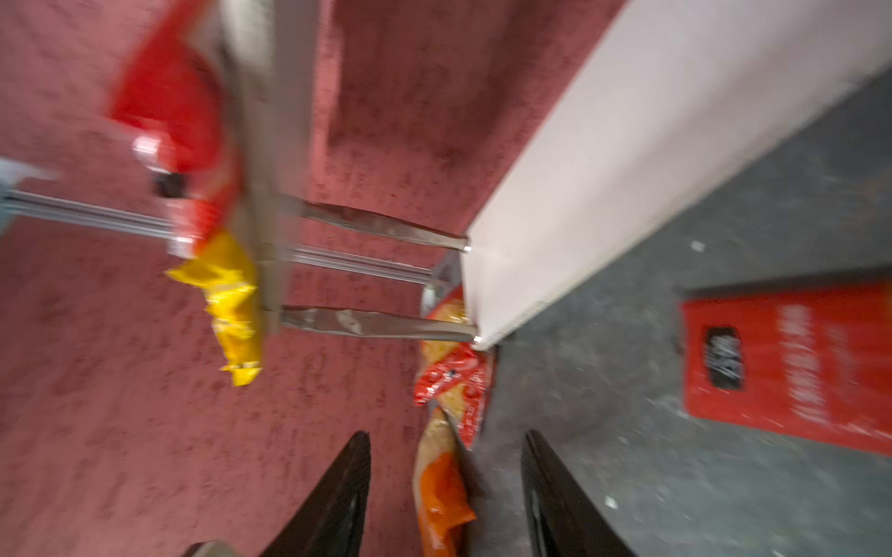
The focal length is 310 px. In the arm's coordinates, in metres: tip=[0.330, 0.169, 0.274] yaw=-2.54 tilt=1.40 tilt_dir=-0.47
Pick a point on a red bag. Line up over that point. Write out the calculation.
Red bag: at (788, 354)
Spot straight below the gripper: (885, 462)
Offset right in the picture ≈ -0.002 m
Offset up in the picture ≈ 0.054 m
Picture right, in the arm's axes = (cos(yaw), sin(yaw)) = (cos(-2.54), sin(-2.54)) = (-0.824, -0.566)
Picture up, in the arm's axes = (-sin(yaw), cos(yaw)) = (0.566, -0.824)
Move = offset right · picture right + offset up · picture up = -0.002 · (-0.824, -0.566) + 0.054 · (0.566, -0.824) = (0.032, -0.043) m
New position = tip + move = (0.330, 0.169) + (0.032, -0.043) = (0.362, 0.126) m
Length of the move = √(0.032² + (-0.043)²) = 0.054 m
Lined up before moving (within 0.02 m)? 0.054 ≥ 0.02, so no
